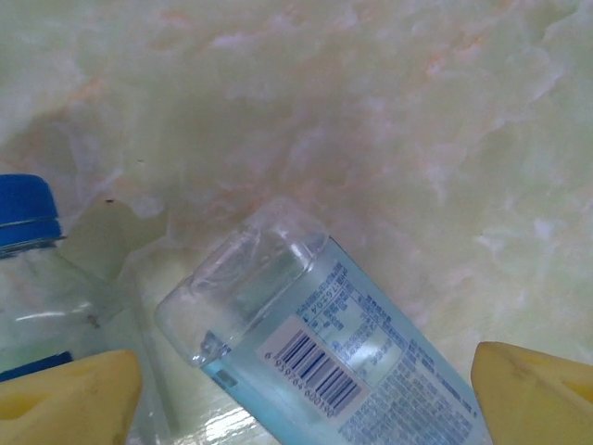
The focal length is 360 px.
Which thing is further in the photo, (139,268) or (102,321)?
(139,268)

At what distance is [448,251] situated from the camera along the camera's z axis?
16.5 centimetres

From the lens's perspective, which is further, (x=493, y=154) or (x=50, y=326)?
(x=493, y=154)

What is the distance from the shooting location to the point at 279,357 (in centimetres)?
9.9

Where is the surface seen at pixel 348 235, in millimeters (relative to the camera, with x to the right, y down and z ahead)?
(22, 5, 159)

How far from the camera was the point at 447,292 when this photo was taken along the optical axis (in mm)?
165

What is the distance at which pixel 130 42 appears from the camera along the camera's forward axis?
5.71 inches

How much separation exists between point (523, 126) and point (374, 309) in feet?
0.415

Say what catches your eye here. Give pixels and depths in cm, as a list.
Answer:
- pale blue barcode label (316, 342): 9.9 cm
- blue-capped bottle (28, 241): 10.8 cm

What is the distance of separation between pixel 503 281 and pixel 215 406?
14.2cm

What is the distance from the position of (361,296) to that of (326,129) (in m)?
0.081

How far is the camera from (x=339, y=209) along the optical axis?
158mm

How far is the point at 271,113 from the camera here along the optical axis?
0.153 metres

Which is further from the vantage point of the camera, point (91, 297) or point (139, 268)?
point (139, 268)

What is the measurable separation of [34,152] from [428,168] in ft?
0.541

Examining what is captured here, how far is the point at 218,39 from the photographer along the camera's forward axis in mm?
150

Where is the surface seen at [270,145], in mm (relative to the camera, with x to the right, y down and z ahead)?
(-12, -33, 153)

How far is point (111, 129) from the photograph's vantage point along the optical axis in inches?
5.71
